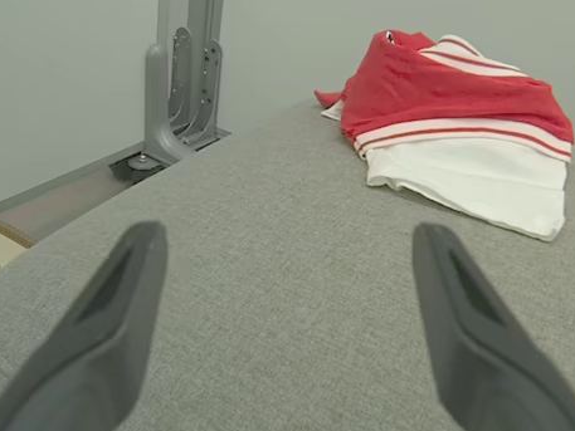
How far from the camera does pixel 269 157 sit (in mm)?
413

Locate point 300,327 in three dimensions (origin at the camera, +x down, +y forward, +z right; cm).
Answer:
(5.0, 27.7, 0.6)

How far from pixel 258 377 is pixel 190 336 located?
1.38 inches

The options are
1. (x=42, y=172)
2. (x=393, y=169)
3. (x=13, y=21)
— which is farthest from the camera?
(x=42, y=172)

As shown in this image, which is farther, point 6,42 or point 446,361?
point 6,42

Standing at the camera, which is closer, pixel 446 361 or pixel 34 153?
pixel 446 361

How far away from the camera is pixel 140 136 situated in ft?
3.03

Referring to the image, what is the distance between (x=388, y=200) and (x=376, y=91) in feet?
0.32

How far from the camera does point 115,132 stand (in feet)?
2.85

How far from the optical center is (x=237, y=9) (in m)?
0.90

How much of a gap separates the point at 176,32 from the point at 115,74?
0.471ft

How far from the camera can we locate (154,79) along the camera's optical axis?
89.0 cm

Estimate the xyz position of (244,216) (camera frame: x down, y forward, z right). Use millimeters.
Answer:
(1, 346, -24)

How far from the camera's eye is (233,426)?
222mm

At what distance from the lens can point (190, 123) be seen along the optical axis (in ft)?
3.29

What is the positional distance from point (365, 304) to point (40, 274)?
15.0 centimetres

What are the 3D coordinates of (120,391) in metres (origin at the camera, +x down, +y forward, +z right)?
(0.024, 0.084, -0.023)

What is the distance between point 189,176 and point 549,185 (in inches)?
9.27

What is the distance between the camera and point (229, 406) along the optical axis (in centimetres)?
23.0

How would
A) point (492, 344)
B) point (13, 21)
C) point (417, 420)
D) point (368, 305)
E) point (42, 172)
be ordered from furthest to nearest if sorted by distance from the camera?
point (42, 172) > point (13, 21) > point (368, 305) > point (417, 420) > point (492, 344)

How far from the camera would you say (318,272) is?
31.2 cm

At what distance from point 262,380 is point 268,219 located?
120 millimetres
